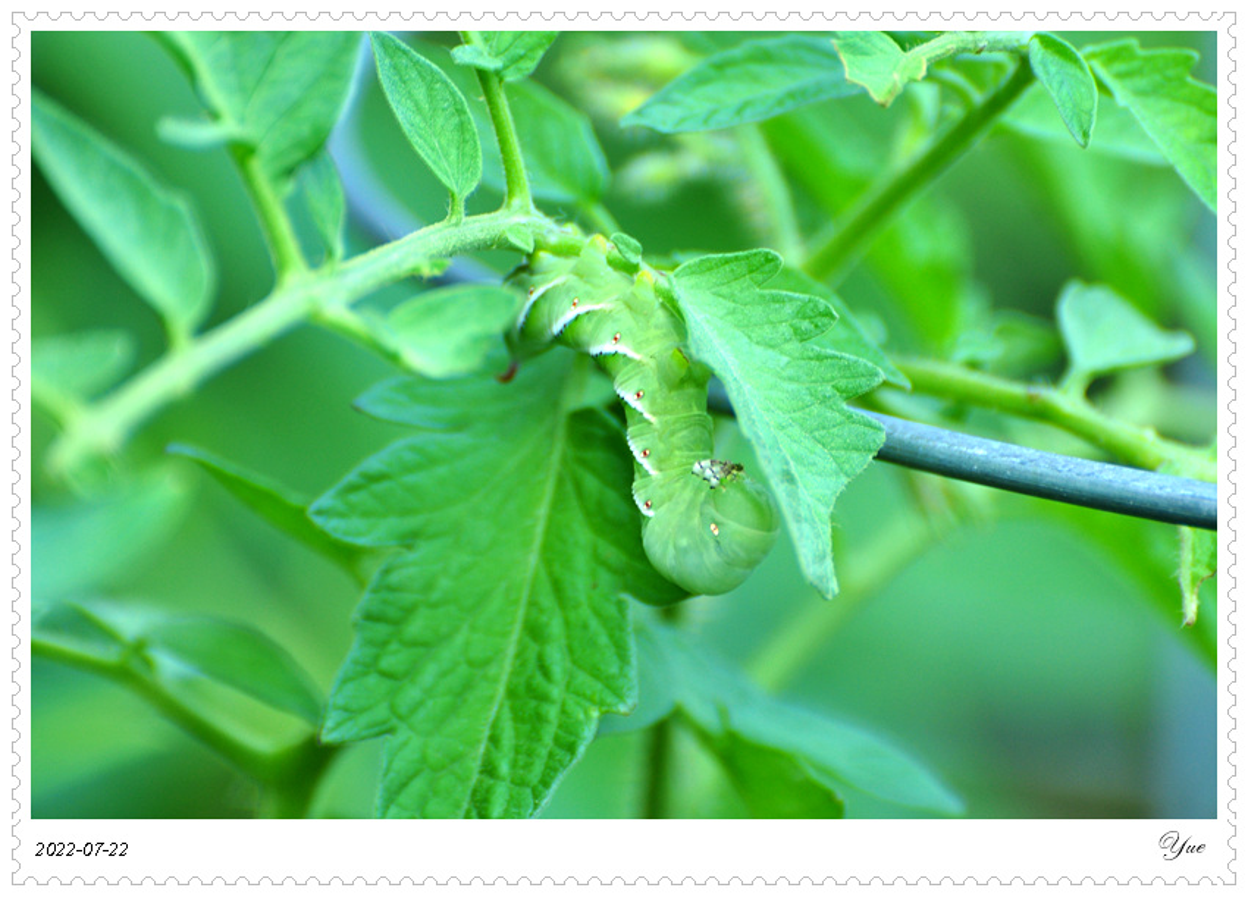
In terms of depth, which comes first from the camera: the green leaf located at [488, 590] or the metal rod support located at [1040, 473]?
The metal rod support, by the look of it.

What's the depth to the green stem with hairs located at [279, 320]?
154 mm or so.

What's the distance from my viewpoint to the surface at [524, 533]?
Depth: 178 mm.

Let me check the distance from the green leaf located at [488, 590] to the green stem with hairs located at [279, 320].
That's roughly 46 mm.

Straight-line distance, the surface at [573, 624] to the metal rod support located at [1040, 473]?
The distance is about 62 mm.

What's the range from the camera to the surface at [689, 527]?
176 mm or so.

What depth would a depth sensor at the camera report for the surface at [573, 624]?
Close to 175 mm.

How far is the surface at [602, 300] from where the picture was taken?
Looks like 176 mm.

